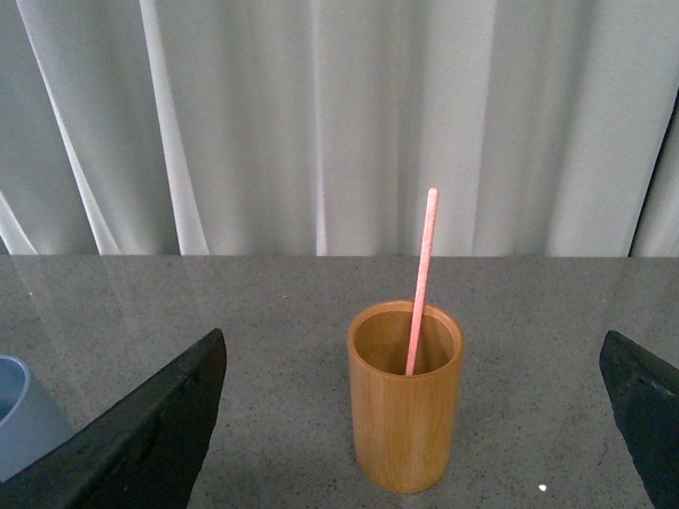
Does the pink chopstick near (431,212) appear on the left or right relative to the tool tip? The lateral correction needed for the pink chopstick near (431,212) is to the right.
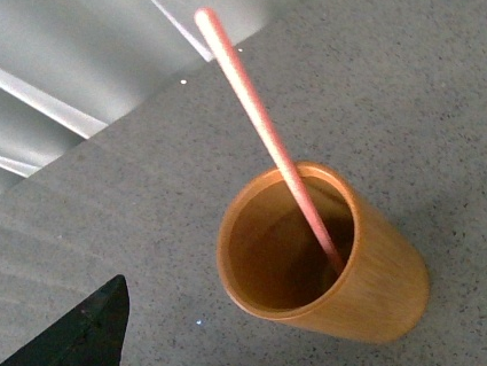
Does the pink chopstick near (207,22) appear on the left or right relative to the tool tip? The lateral correction needed for the pink chopstick near (207,22) is to the left.
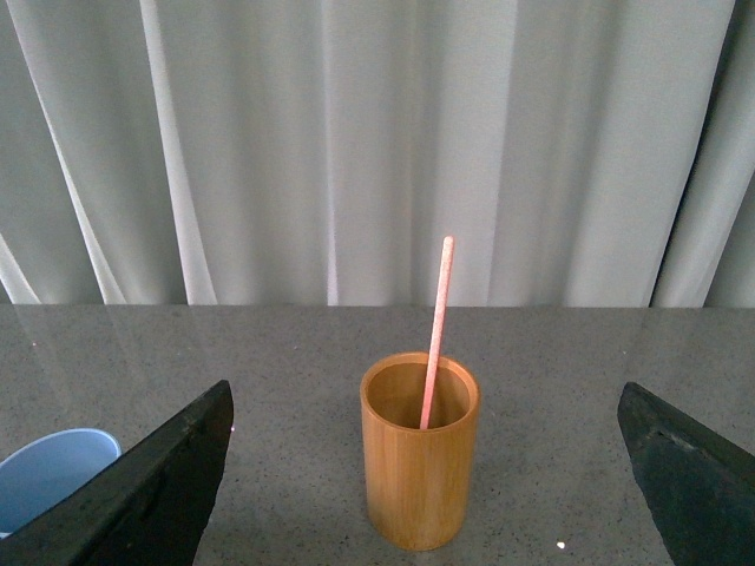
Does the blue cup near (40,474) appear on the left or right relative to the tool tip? The lateral correction needed for the blue cup near (40,474) is to the left.
